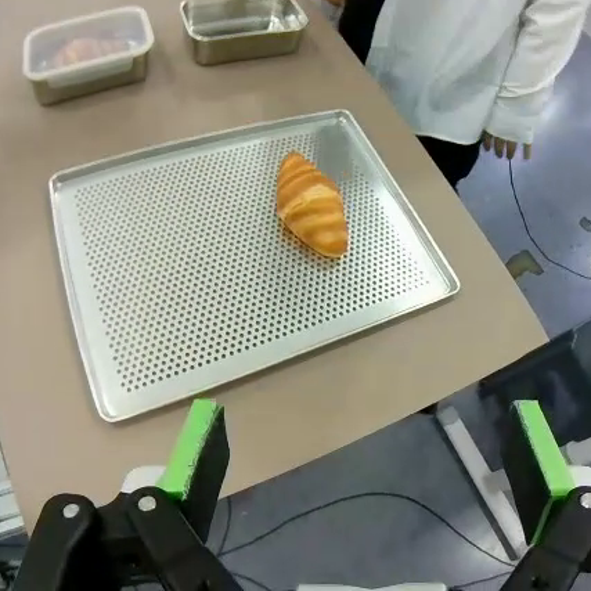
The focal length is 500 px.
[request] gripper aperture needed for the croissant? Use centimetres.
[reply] 7.3
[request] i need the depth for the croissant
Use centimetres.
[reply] 53.5
